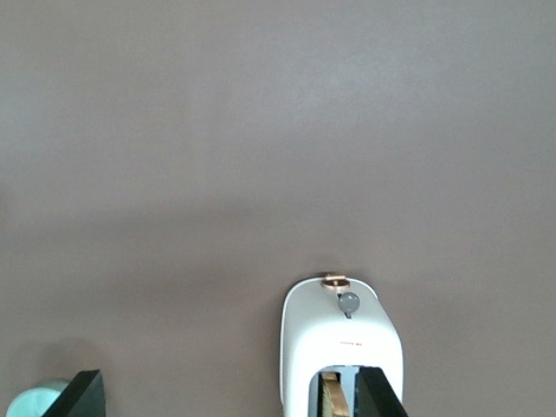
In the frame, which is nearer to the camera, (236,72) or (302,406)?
(302,406)

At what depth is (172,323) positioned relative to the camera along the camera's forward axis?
67.4 centimetres

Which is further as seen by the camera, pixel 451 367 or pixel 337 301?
pixel 451 367

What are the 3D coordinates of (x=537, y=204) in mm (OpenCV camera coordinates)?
(359, -5, 642)

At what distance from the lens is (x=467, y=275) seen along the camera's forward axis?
2.167 feet

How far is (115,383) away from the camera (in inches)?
27.25

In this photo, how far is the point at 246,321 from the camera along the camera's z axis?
67.3 centimetres

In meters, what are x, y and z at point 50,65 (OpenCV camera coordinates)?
(-0.309, -0.194, 0.607)

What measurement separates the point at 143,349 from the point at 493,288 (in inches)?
20.56

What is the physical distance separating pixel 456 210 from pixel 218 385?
434mm

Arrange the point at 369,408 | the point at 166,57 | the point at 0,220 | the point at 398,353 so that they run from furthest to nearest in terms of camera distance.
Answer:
the point at 0,220 → the point at 166,57 → the point at 398,353 → the point at 369,408

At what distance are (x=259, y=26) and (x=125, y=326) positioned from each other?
18.48 inches

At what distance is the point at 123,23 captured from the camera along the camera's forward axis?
598 millimetres

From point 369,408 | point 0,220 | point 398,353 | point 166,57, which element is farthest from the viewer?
point 0,220

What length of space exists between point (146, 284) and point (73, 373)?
0.627ft

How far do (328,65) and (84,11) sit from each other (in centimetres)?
33.1

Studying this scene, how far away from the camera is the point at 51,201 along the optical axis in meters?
0.641

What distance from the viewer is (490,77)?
24.09 inches

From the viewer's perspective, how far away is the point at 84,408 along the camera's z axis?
130 mm

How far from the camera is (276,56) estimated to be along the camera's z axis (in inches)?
23.91

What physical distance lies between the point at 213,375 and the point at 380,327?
0.971 feet

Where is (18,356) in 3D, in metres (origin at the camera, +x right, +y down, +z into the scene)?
(-0.401, 0.228, 0.685)
